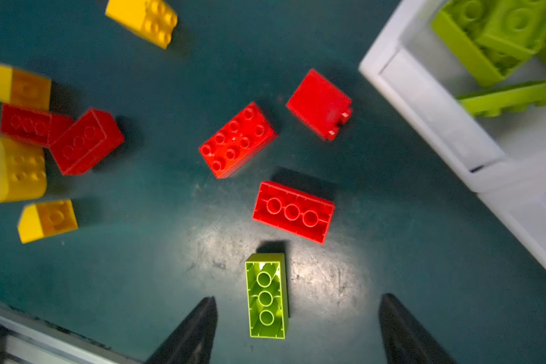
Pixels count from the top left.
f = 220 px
How much do I need to move up or down, in my own frame, to center the gripper on the green brick at pixel (518,25)? (in meters) No need to be exact. Approximately 0.11 m up.
Please report the left/right offset of the green lego at pixel (266,283) from the gripper. (in meters) No need to be exact. Just about 0.02 m left.
what's the side-to-side gap from the fingers to the green brick at pixel (518,25)
(in meters) No need to be exact. 0.15 m right or so.
From the tips of the fingers, how far forward along the approach axis is the square yellow brick at pixel (47,219)? (in meters) No need to be exact. Approximately 0.13 m.
Relative to the gripper, how far over to the left or right is the square yellow brick at pixel (47,219)? (in meters) No need to be exact. Roughly 0.25 m left for the square yellow brick at pixel (47,219).
Teleop check — nudging the hand 0.17 m forward, would it still be short of the green brick at pixel (518,25)? Yes or no? No.
